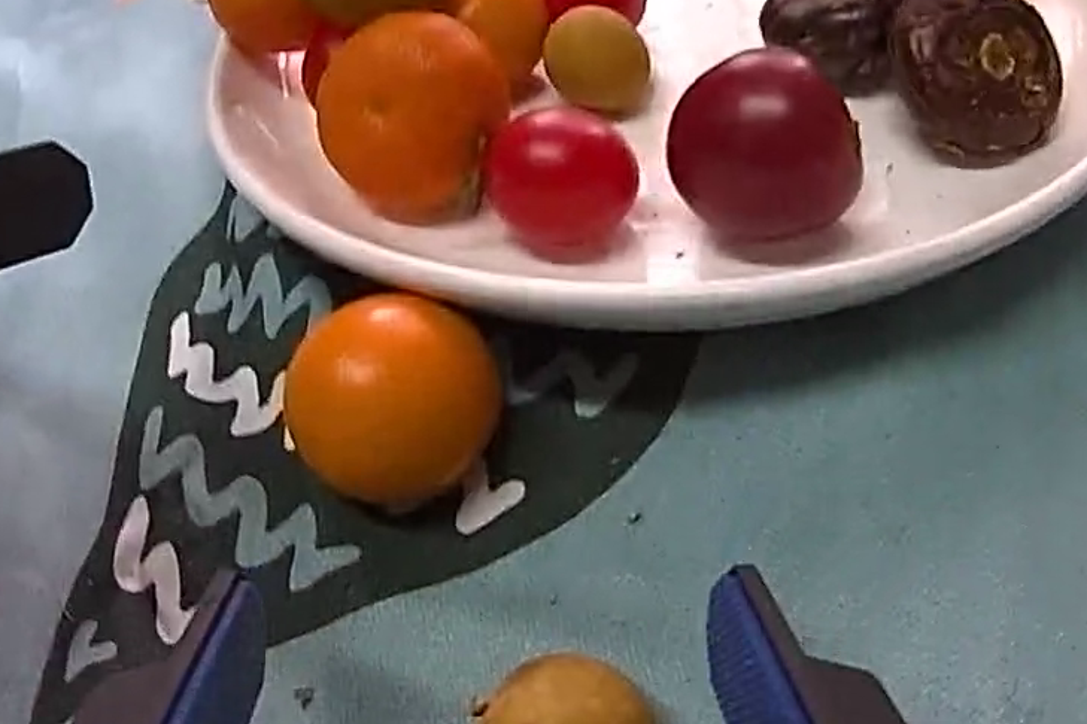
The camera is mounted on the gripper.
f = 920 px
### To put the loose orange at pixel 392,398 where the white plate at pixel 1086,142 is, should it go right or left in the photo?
Right

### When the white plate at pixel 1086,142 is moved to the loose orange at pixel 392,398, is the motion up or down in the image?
Down

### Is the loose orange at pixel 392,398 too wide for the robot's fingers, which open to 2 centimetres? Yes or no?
Yes

